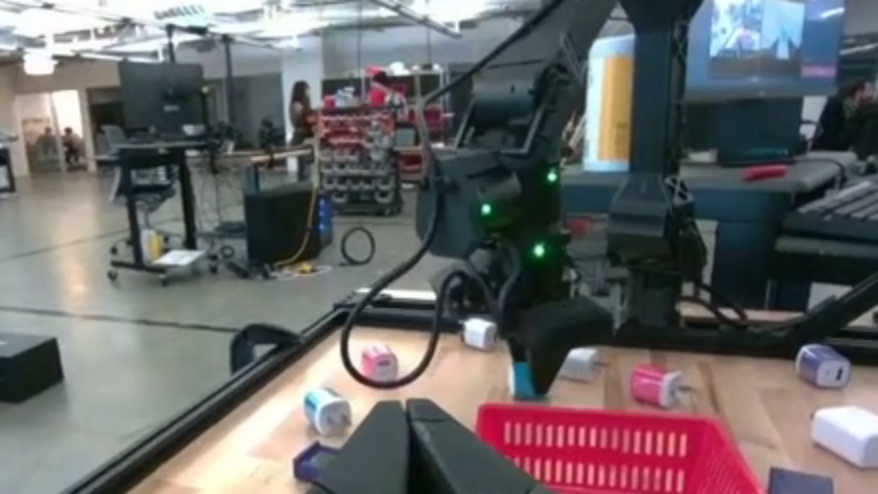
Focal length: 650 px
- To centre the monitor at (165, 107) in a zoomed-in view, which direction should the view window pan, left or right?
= left
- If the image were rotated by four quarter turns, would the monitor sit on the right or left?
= left
